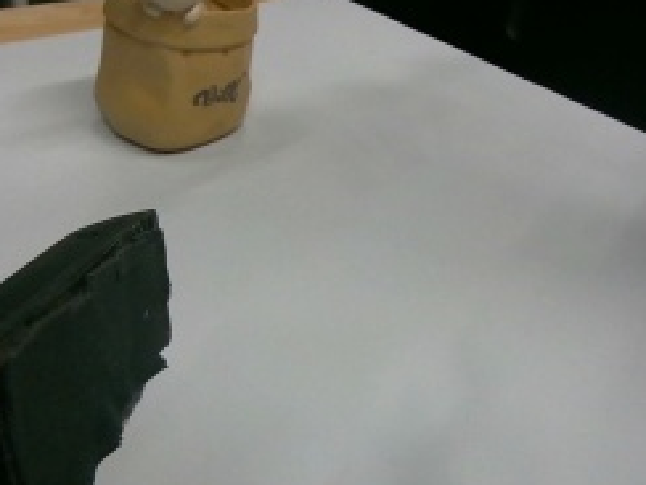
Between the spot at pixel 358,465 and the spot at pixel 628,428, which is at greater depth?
The spot at pixel 628,428.
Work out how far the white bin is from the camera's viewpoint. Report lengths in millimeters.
I can't find the white bin in this picture.
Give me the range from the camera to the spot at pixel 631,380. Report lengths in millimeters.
Approximately 252 millimetres.
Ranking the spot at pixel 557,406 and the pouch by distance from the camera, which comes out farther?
The pouch.
